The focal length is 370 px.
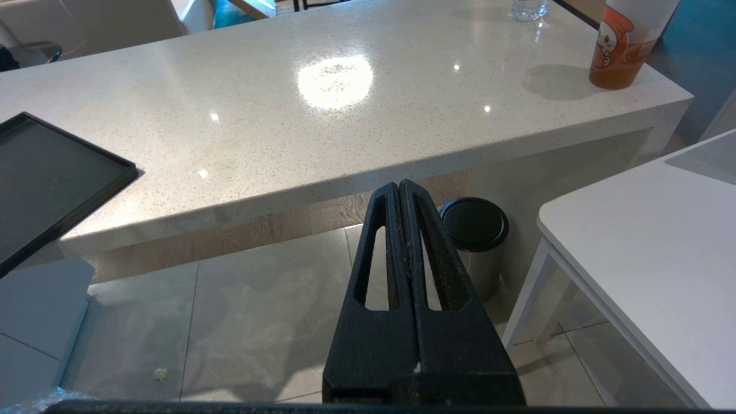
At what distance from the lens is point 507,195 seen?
1059 mm

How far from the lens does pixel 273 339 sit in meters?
1.20

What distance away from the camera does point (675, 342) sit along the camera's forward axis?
40.4 cm

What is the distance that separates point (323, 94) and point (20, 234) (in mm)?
457

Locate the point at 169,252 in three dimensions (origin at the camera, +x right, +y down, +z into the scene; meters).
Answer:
(-0.815, 0.175, 1.479)

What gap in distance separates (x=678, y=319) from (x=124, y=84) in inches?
38.53

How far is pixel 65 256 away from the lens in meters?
0.48

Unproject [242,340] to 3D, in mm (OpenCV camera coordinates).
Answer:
(-424, 433, 1208)

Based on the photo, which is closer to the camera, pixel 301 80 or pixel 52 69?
pixel 301 80

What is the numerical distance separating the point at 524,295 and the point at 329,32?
65.0cm

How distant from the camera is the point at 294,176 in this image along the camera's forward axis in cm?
48.8

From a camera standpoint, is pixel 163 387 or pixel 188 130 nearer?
pixel 188 130

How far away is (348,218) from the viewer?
1500 millimetres

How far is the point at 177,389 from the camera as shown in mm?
1123

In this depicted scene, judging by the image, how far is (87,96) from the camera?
712 millimetres

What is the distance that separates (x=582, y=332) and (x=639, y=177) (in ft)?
2.40

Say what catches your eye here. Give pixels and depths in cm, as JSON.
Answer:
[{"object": "dark bin", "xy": [474, 230], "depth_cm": 104.2}]

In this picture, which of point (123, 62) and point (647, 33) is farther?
point (123, 62)
